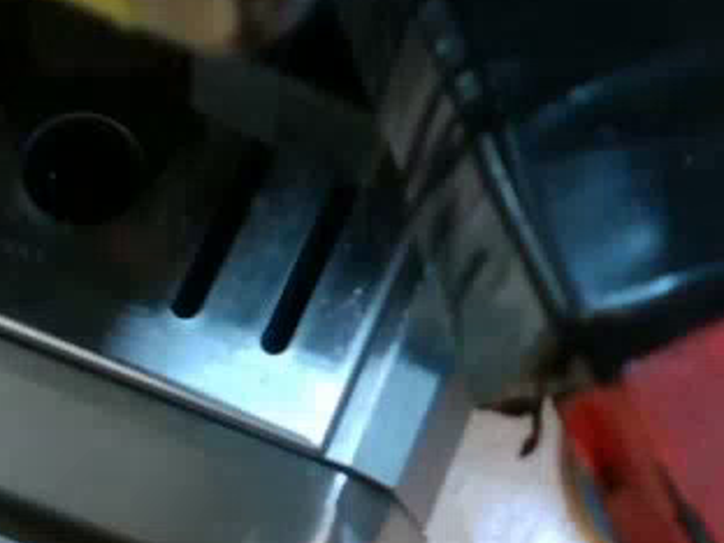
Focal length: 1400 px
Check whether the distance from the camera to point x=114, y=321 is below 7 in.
no
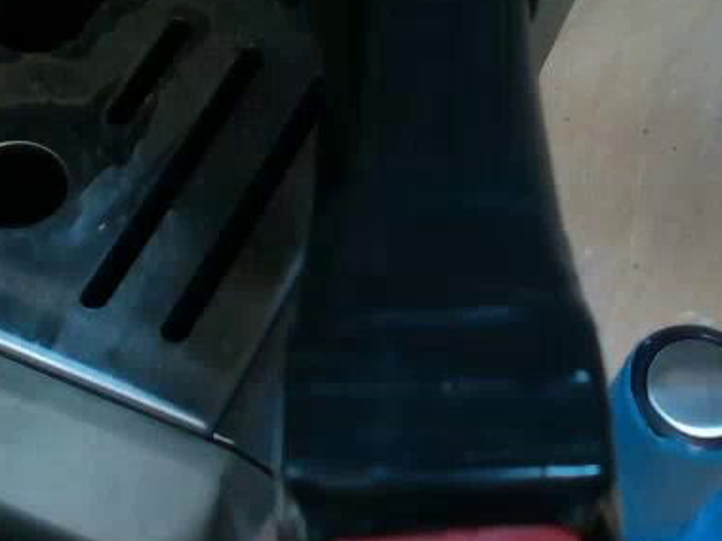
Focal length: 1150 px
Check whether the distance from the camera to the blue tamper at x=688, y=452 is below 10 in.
yes
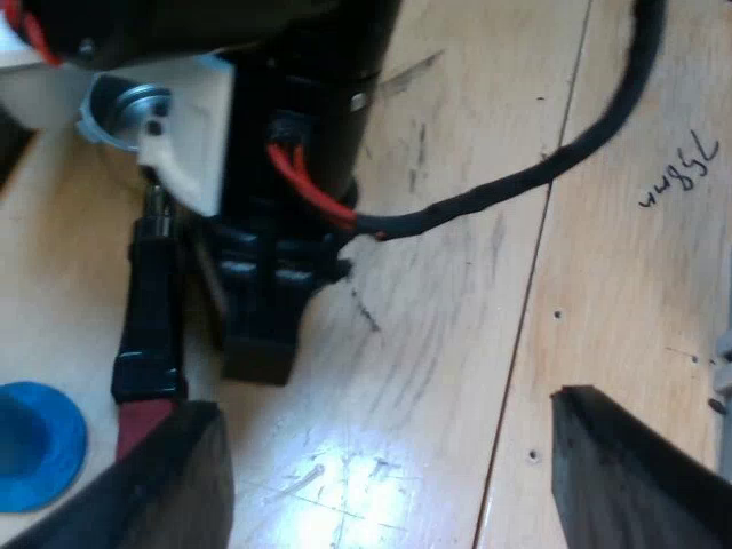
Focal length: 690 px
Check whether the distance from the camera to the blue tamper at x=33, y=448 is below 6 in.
no
